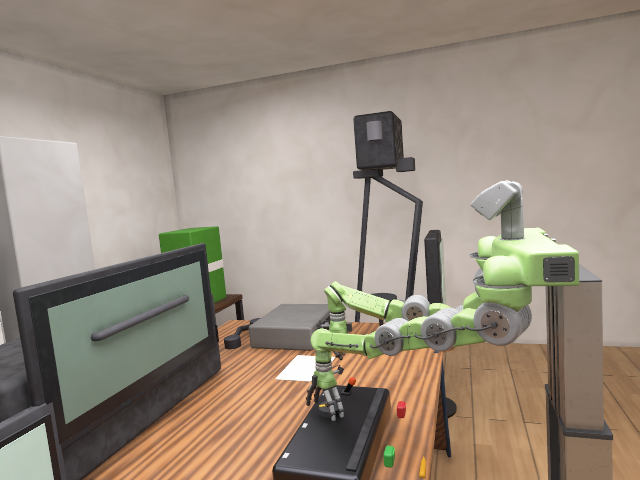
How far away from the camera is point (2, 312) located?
2.88m

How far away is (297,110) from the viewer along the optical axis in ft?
15.48

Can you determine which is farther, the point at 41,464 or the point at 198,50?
the point at 198,50

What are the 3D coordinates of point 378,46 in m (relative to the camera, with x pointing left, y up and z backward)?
(-0.551, 1.824, -4.045)

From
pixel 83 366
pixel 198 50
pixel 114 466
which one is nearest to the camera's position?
pixel 83 366

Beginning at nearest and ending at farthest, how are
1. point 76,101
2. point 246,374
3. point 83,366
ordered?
point 83,366
point 246,374
point 76,101

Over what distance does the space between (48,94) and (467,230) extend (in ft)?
13.38

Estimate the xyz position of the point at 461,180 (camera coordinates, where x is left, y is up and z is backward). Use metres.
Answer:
(-1.415, 0.595, -4.291)

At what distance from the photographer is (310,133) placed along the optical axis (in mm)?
4708

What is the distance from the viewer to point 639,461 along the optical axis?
2.46 m

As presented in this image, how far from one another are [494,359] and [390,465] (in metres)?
3.10

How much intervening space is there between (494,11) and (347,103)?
63.50 inches

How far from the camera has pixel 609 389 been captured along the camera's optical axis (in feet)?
10.77

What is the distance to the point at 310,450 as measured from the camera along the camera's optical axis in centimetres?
133.2

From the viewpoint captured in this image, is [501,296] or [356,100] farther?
[356,100]

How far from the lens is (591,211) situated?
3.98 m

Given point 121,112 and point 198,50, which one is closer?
point 198,50

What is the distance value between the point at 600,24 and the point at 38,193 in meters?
4.73

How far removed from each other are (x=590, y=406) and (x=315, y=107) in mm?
4069

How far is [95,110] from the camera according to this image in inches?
166.44

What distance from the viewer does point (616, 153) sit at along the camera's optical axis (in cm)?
385.5

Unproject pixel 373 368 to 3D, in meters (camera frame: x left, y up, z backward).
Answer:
(-0.266, -0.639, -2.133)

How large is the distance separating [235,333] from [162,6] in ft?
7.26
